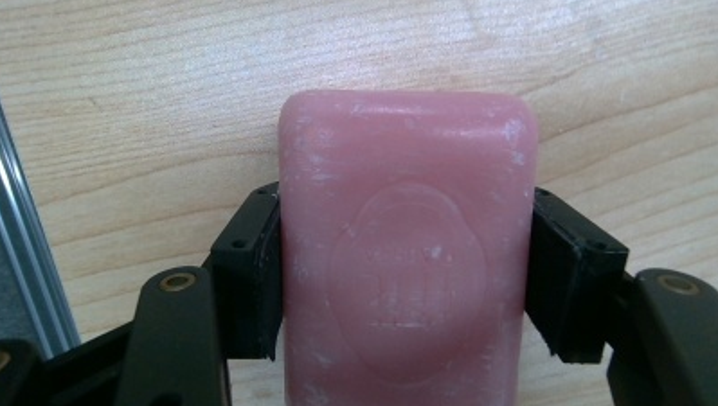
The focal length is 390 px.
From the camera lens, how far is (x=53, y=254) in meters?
0.109

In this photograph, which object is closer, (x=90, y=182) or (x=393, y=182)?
(x=393, y=182)

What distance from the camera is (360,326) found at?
6.9 centimetres

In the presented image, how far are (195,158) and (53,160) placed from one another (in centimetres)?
4.0

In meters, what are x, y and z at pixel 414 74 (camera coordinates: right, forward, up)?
(0.014, 0.101, 0.033)

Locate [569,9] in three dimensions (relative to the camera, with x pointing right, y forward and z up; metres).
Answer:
(0.053, 0.098, 0.049)

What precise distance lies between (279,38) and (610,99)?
8.7 centimetres

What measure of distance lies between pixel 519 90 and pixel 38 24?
4.97 inches

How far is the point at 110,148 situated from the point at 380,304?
0.086 meters

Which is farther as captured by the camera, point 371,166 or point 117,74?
point 117,74

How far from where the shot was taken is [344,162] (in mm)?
65

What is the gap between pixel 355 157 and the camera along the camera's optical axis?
65 mm

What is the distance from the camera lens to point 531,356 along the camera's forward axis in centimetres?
11.2

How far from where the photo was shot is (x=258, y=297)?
70 millimetres

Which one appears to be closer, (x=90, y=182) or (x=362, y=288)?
(x=362, y=288)

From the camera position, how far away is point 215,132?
104mm

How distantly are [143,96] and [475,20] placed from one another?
0.089 meters

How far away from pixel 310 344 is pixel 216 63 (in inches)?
2.94

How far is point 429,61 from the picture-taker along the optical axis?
101 millimetres

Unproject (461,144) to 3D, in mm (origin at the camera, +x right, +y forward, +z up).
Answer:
(17, 65, 10)

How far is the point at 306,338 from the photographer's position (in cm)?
7.1
